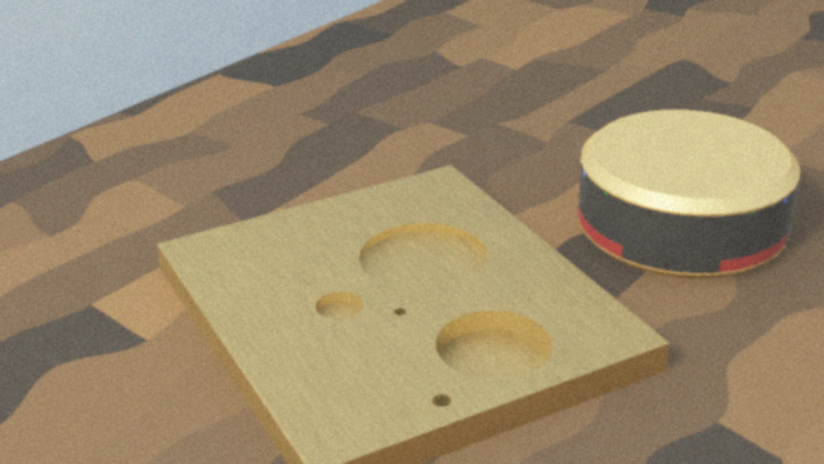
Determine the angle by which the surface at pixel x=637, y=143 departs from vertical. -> 90 deg
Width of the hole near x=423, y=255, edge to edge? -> 4.9 cm
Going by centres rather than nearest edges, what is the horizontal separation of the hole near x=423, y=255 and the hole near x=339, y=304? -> 4.4 cm
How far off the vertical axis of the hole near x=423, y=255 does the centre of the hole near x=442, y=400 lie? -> 8.7 cm
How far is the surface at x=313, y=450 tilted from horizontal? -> 0 deg
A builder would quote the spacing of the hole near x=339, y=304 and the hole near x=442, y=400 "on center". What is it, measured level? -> 6.5 cm
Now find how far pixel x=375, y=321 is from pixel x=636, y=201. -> 11.0 cm
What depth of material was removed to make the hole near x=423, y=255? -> 0.4 cm
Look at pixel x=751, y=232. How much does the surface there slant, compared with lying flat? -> 90 deg
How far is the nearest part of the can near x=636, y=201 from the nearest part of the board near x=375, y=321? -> 2.3 cm
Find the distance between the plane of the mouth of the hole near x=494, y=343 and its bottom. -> 0.8 cm
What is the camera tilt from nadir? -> 59 deg
